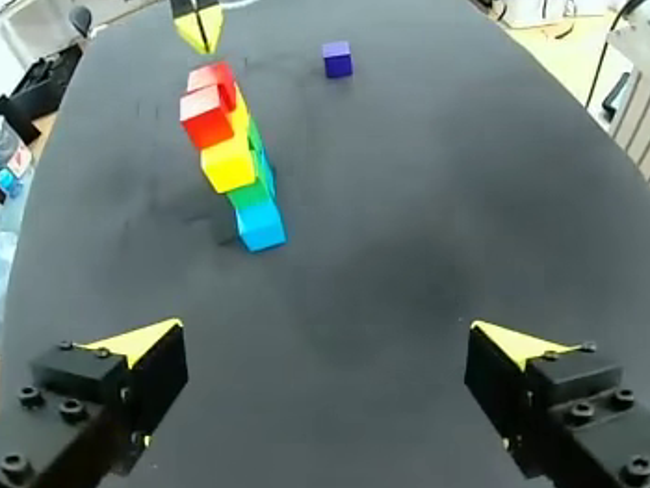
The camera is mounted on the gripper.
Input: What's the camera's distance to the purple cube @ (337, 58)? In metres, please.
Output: About 0.398 meters
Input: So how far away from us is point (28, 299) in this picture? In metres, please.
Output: About 0.337 meters
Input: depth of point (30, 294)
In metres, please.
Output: About 0.340 meters
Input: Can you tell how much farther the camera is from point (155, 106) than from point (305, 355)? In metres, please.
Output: About 0.187 meters
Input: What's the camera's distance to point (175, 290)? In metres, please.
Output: About 0.318 meters
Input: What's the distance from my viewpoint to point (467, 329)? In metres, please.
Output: About 0.261 meters
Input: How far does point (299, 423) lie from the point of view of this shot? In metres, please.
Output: About 0.249 meters
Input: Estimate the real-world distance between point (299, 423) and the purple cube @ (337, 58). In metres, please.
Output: About 0.363 meters
